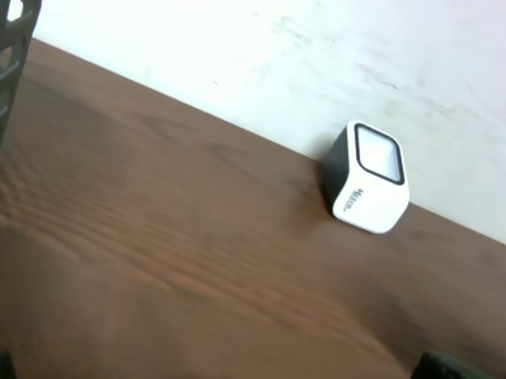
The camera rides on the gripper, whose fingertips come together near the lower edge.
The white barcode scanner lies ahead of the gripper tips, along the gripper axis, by 38 centimeters.
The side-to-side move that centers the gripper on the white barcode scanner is 18 centimeters to the right.
